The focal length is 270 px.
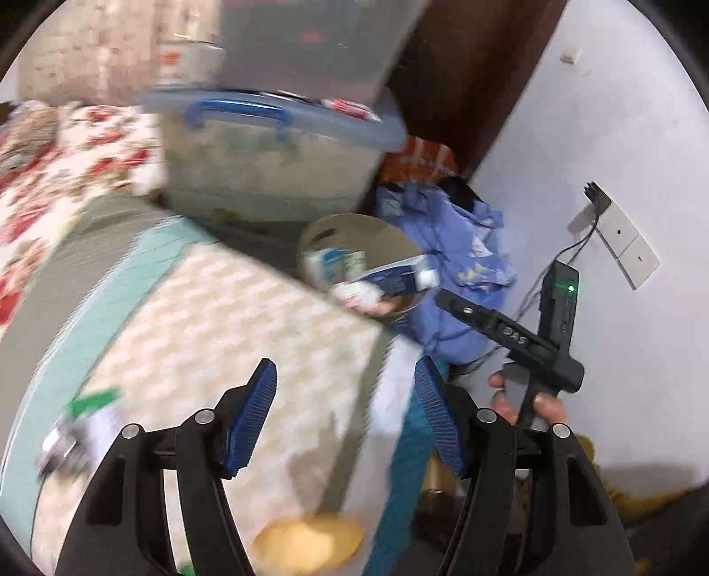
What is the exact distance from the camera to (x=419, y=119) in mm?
1015

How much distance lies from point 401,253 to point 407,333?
0.673ft

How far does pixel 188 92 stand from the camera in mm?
268

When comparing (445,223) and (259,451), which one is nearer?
(259,451)

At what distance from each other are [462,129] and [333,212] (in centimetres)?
93.8

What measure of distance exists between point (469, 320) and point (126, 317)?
1.221 feet

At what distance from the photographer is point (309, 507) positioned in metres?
0.19

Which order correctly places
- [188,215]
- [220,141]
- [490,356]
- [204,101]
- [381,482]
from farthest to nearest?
[490,356], [188,215], [220,141], [204,101], [381,482]

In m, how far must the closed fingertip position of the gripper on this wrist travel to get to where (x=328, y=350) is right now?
0.17

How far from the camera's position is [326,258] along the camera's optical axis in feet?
1.32

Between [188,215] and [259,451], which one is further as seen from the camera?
[188,215]

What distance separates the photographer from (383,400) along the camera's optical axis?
0.28 metres

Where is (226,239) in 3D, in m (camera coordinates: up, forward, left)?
(0.114, 0.484, 0.236)

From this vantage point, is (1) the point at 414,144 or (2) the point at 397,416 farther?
(1) the point at 414,144

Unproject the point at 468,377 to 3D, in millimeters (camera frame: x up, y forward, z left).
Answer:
(-270, 838, -413)

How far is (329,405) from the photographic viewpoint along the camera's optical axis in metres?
0.26

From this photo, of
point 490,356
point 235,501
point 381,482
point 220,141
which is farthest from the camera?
point 490,356

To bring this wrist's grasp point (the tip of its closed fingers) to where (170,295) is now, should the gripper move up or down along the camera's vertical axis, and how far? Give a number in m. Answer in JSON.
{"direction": "up", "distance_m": 0.038}

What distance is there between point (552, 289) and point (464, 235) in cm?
62.4

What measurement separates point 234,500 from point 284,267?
38.2cm

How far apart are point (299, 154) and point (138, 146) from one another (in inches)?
25.96

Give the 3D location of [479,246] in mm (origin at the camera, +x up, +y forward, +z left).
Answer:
(161, 765, -408)

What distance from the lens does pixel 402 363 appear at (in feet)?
1.02

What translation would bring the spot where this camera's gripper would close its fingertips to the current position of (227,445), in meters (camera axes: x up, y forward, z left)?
(-0.008, -0.066, 0.035)

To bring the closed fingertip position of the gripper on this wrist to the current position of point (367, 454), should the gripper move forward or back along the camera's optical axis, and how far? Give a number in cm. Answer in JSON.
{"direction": "forward", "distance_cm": 10.5}

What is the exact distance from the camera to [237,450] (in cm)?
6.7

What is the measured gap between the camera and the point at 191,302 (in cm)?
28.4
